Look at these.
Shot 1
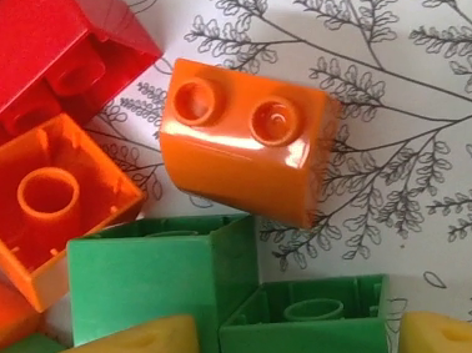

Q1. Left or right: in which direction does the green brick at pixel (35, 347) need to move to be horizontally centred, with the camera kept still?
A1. Right.

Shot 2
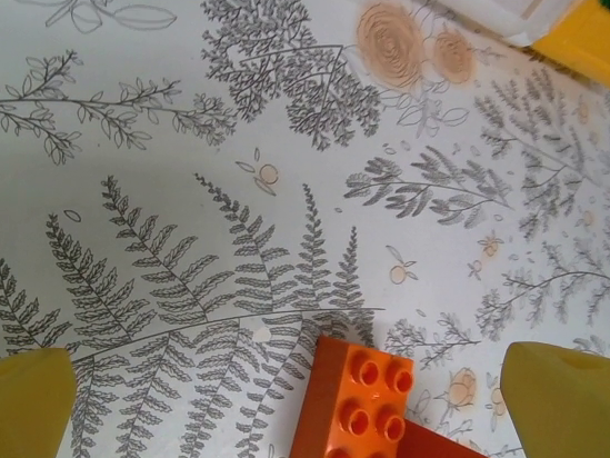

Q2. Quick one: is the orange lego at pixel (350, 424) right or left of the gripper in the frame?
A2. Right.

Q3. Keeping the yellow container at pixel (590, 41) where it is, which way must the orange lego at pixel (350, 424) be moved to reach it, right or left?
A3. Right.

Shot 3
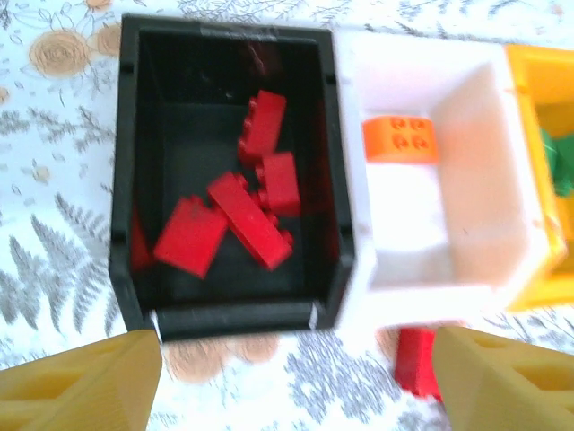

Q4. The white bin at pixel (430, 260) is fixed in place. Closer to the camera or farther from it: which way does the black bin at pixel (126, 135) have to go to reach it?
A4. Farther.

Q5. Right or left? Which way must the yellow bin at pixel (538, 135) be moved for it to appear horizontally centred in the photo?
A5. Left.

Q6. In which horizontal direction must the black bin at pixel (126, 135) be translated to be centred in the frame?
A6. Right.

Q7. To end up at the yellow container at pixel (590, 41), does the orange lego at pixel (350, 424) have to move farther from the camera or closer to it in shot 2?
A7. Farther.

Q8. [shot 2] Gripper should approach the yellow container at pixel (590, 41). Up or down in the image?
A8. Up.

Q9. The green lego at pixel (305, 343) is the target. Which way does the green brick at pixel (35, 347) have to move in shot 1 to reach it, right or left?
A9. Right.

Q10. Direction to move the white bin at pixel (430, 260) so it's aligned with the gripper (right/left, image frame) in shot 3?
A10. Left.

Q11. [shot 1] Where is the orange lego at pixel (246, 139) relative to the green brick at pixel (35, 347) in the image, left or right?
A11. Right.

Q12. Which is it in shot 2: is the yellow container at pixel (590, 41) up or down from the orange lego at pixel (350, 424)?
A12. Up.

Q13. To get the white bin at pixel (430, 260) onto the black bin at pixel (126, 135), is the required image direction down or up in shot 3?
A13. Up.

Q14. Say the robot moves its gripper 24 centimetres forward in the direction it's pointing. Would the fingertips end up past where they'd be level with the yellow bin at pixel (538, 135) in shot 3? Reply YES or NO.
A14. YES.

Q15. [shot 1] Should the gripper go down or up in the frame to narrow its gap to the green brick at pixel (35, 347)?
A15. Down.

